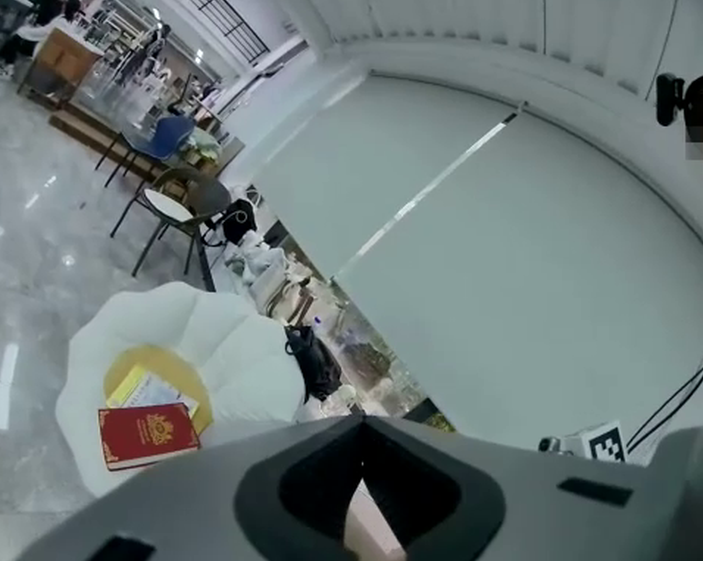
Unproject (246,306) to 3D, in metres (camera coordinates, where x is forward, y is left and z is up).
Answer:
(0.910, 0.458, -0.104)

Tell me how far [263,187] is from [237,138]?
3.682ft

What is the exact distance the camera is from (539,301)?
0.76 m

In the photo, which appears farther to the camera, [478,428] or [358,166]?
[358,166]

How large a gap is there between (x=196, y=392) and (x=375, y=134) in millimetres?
1969

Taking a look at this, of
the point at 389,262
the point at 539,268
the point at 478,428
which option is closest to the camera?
the point at 478,428

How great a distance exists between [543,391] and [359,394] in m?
0.94

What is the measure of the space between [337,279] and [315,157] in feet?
4.00

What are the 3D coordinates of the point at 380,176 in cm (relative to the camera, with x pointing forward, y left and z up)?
(140.1, -18.1, 68.2)

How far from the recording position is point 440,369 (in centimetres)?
84.4

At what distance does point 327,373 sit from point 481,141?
1621mm

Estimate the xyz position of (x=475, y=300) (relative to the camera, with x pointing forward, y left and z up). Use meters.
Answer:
(0.886, -0.545, -0.076)

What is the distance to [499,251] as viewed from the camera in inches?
36.00

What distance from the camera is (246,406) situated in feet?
2.00

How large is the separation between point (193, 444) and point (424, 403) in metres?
0.90

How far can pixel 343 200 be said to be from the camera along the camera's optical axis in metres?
1.46

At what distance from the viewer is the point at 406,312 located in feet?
3.30

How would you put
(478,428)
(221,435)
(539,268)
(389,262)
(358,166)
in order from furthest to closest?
(358,166), (389,262), (539,268), (478,428), (221,435)

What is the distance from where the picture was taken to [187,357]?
748mm

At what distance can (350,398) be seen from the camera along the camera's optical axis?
0.84 m

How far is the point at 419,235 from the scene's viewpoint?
1123 mm

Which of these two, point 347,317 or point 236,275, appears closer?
point 236,275

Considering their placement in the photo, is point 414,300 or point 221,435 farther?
point 414,300
